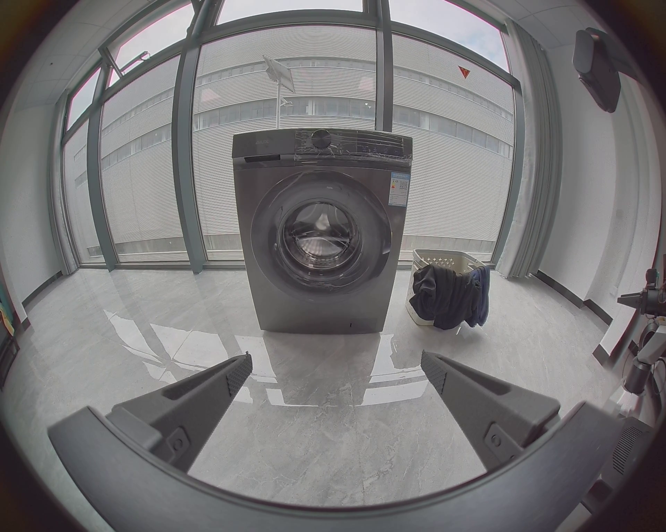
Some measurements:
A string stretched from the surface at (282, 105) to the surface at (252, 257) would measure 1.115m.
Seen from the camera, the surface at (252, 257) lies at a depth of 0.641m.
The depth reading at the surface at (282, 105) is 0.957m.
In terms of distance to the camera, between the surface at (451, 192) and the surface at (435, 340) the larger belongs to the surface at (451, 192).
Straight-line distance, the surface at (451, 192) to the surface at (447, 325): 1.143m.
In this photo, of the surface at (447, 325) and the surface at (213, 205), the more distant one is the surface at (213, 205).
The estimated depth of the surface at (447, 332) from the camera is 0.817m.
